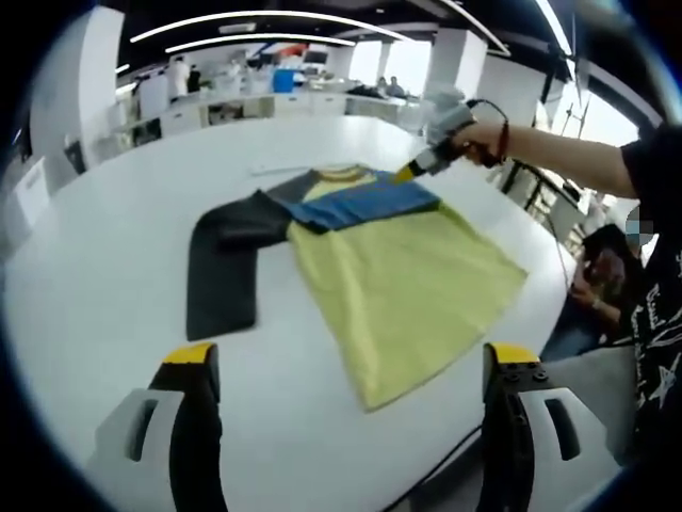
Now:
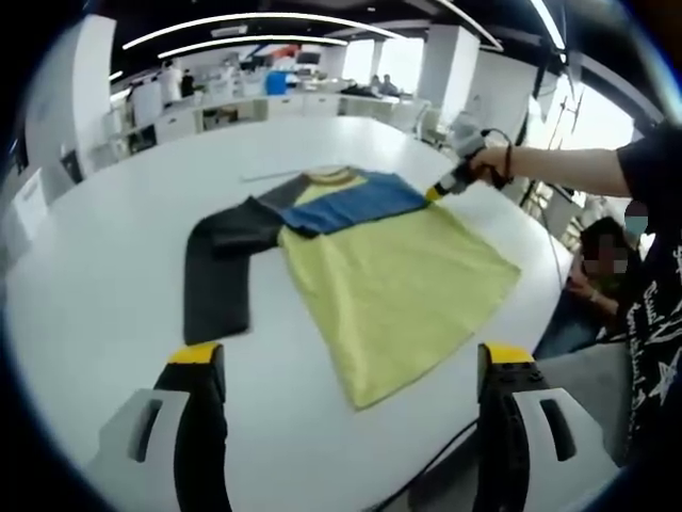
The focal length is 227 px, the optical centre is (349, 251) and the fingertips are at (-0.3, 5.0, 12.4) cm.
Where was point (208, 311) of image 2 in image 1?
[212, 306]
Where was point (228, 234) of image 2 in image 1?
[235, 227]
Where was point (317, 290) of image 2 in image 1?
[326, 287]
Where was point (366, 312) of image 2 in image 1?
[376, 310]
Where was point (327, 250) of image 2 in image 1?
[337, 246]
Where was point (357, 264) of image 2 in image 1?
[367, 261]
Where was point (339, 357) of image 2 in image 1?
[349, 356]
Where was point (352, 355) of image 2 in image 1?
[363, 354]
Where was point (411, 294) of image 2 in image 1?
[422, 294]
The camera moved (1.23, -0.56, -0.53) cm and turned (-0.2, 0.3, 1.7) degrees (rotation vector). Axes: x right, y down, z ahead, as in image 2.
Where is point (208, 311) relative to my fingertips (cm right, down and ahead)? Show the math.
Same point in image 1: (212, 306)
Lens distortion: too large to triangulate
Depth ≈ 21.9 cm
Right of the camera ≈ -16.4 cm
Down from the camera ≈ 6.9 cm
From the fingertips = (right, down, depth) - fingertips = (-16.4, 6.9, 21.9) - (-0.3, 5.0, 12.4) = (-16.1, 1.9, 9.5) cm
Would the fingertips close on that exact spot? no
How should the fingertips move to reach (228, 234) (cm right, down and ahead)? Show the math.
Same point in image 1: (235, 227)
Lens distortion: small
With the camera's turn undone = (235, 227) rotated by (0.2, -0.3, -1.7) degrees = (233, 230)
Disparity in x = 233 - 228 = 5 px, too small to triangulate
Depth ≈ 30.5 cm
Right of the camera ≈ -18.1 cm
Down from the camera ≈ -2.6 cm
From the fingertips = (right, down, depth) - fingertips = (-18.1, -2.6, 30.5) - (-0.3, 5.0, 12.4) = (-17.8, -7.6, 18.1) cm
Would the fingertips close on that exact spot? no
